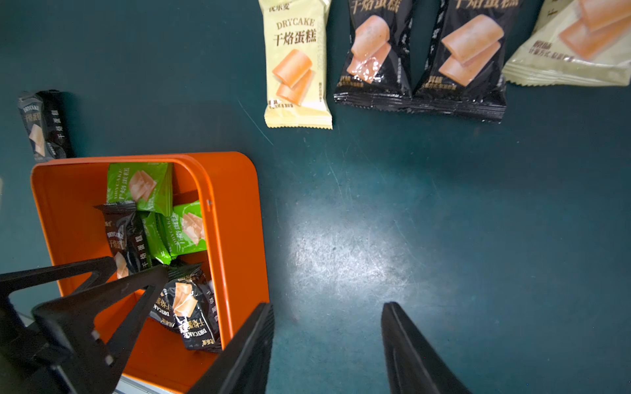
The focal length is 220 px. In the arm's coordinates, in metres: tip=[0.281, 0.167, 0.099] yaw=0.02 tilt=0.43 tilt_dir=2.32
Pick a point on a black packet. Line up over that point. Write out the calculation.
Black packet: at (384, 95)
Where the gripper would land: (350, 243)
Error right in the image ≈ 0.022 m
Error up in the image ≈ 0.103 m
Image right, in the arm's axes = (cos(yaw), sin(yaw)) = (cos(0.02), sin(0.02)) = (1.000, 0.020)
Image up, in the arm's axes = (-sin(yaw), cos(yaw)) = (-0.020, 1.000)
Move = error right · image right + error up · image up = 0.022 · (1.000, 0.020) + 0.103 · (-0.020, 1.000) = (0.020, 0.103) m
Target = tip + move = (0.281, 0.167) + (0.020, 0.103) = (0.301, 0.270) m
Length of the move = √(0.020² + 0.103²) = 0.105 m
Already lined up (within 0.02 m)? 0.105 ≥ 0.02, so no
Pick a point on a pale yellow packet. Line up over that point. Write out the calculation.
Pale yellow packet: at (572, 52)
Where the gripper would land: (350, 243)
Error right in the image ≈ 0.116 m
Error up in the image ≈ 0.117 m
Image right, in the arm's axes = (cos(yaw), sin(yaw)) = (cos(0.02), sin(0.02)) = (1.000, 0.020)
Image up, in the arm's axes = (-sin(yaw), cos(yaw)) = (-0.020, 1.000)
Move = error right · image right + error up · image up = 0.116 · (1.000, 0.020) + 0.117 · (-0.020, 1.000) = (0.114, 0.119) m
Target = tip + move = (0.281, 0.167) + (0.114, 0.119) = (0.395, 0.286) m
Length of the move = √(0.114² + 0.119²) = 0.165 m
Already lined up (within 0.02 m)? 0.165 ≥ 0.02, so no
